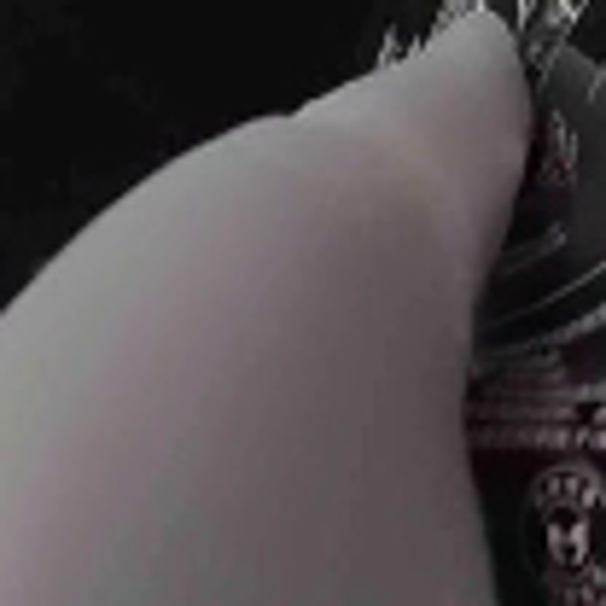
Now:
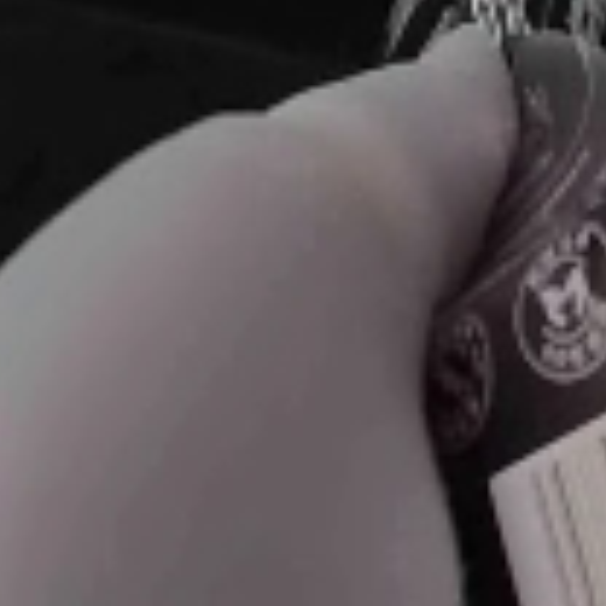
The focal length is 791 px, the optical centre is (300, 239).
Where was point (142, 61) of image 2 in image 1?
out of view
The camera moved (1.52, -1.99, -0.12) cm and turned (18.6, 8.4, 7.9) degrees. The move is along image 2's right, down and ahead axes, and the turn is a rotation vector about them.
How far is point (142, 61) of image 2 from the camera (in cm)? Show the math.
Match in image 1: out of view, so can't triangulate
Estimated depth ≈ 107.8 cm
